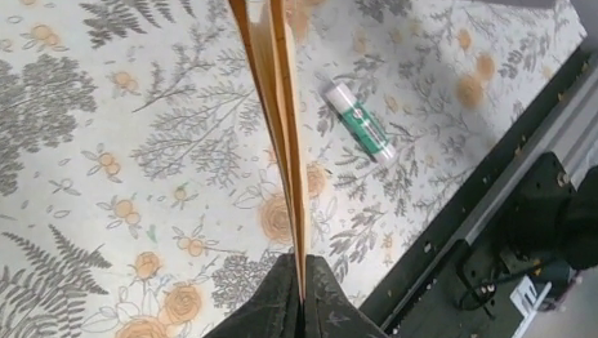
> i need the depth for pixel (374, 201)
(in m) No need to be exact.
around 0.51 m
> Is pixel (165, 56) nearer to the camera than pixel (505, 101), or the other way round?
pixel (165, 56)
> Which object has the greater depth, pixel (263, 205) or pixel (324, 303)?
pixel (263, 205)
> What's the spatial distance between pixel (97, 83) and pixel (165, 56)? (in m) No need to be exact.
around 0.06 m
> Tell me the distance between the camera and pixel (97, 83). (in m) No need to be exact.
around 0.40 m
> depth of pixel (179, 8)
(in m) No need to be exact.
around 0.44 m
